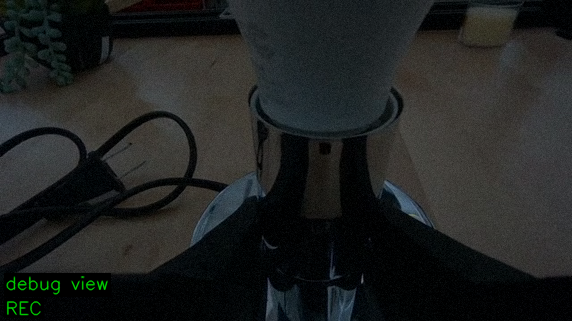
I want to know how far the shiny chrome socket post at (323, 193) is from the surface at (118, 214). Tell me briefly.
Best guess: 5 inches.
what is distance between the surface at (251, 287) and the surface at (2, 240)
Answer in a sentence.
That's roughly 6 inches.
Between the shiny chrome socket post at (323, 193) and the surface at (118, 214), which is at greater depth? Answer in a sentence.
I think the surface at (118, 214).
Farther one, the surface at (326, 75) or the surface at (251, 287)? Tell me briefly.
The surface at (251, 287), I'd say.
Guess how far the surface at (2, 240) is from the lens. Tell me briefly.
Roughly 5 inches from the viewpoint.
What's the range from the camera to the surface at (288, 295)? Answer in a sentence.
Its depth is about 4 inches.
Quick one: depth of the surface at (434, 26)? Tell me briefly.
Around 16 inches.
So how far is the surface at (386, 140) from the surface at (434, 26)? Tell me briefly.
Just about 17 inches.
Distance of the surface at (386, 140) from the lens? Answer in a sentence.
It's roughly 3 inches from the lens.
